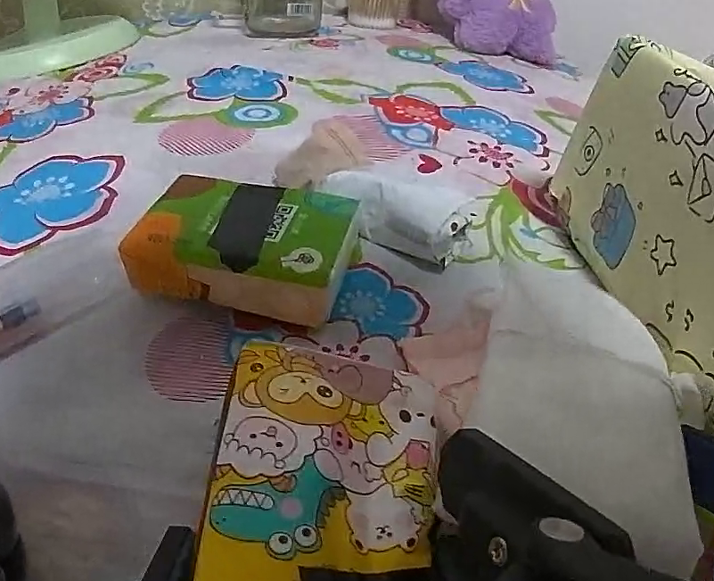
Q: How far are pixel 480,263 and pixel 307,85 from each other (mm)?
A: approximately 219 mm
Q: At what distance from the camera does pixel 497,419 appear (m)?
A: approximately 0.122 m
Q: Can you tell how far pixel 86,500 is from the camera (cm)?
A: approximately 12.1 cm
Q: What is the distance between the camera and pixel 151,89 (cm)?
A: approximately 35.6 cm
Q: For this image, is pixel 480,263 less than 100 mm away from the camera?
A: no
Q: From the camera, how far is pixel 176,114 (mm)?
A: approximately 316 mm
